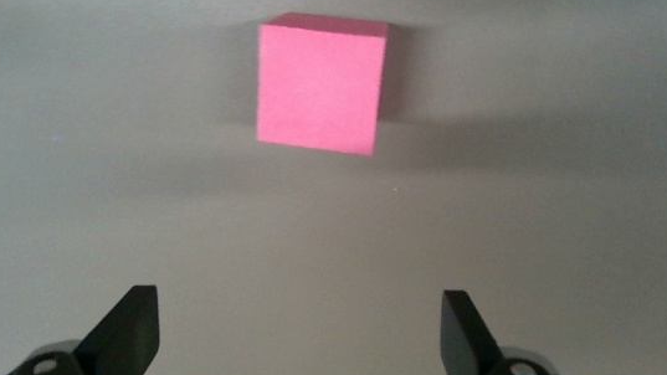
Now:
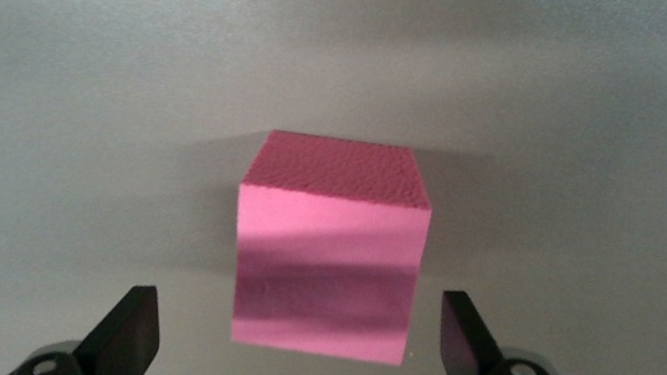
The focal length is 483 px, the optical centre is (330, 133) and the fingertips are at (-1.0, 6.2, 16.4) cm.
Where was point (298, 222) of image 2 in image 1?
[299, 50]
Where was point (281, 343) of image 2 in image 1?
[289, 141]
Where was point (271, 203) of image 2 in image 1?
[282, 37]
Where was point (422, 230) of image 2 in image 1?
[380, 51]
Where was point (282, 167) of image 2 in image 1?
[291, 22]
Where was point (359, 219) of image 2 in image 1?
[339, 45]
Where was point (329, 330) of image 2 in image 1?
[320, 130]
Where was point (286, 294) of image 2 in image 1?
[291, 104]
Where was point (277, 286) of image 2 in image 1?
[285, 98]
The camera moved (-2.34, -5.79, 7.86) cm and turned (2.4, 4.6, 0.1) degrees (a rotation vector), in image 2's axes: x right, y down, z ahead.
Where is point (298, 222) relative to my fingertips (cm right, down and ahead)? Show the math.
In image 1: (299, 50)
Lens distortion: small
Corrected for the turn = (299, 50) rotated by (-2.4, -4.6, -0.1) degrees = (260, 70)
Parallax in y = 70 - 222 = -152 px
Pixels from centre = 70 - 133 = -63 px
Depth = (focal length · move down - pixels from centre · move ahead) / parallax = (483 · (-5.79) - (-63) · 7.86) / (-152) = (-2796.57 - (-495.18)) / (-152) = -2301.39 / (-152) = 15.1 cm
Right of the camera = (x - centre x) · depth / focal length = (298 - 330) · 15.1 / 483 = -1.0 cm
Down from the camera = (y - centre y) · depth / focal length = (222 - 133) · 15.1 / 483 = 2.8 cm
From the fingertips = (right, down, depth) - fingertips = (-1.0, 2.8, 15.1) - (-1.0, 6.2, 16.4) = (0.0, -3.4, -1.3) cm
If I closed now, would that point be between the fingertips? no
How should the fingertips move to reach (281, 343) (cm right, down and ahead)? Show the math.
In image 1: (289, 141)
Lens distortion: small
Corrected for the turn = (289, 141) rotated by (-2.4, -4.6, -0.1) degrees = (250, 162)
Parallax in y = 162 - 343 = -181 px
Pixels from centre = 162 - 133 = 29 px
Depth = (focal length · move down - pixels from centre · move ahead) / parallax = (483 · (-5.79) - 29 · 7.86) / (-181) = (-2796.57 - 227.94) / (-181) = -3024.51 / (-181) = 16.7 cm
Right of the camera = (x - centre x) · depth / focal length = (281 - 330) · 16.7 / 483 = -1.7 cm
Down from the camera = (y - centre y) · depth / focal length = (343 - 133) · 16.7 / 483 = 7.3 cm
From the fingertips = (right, down, depth) - fingertips = (-1.7, 7.3, 16.7) - (-1.0, 6.2, 16.4) = (-0.7, 1.1, 0.3) cm
If I closed now, would that point be between the fingertips? maybe
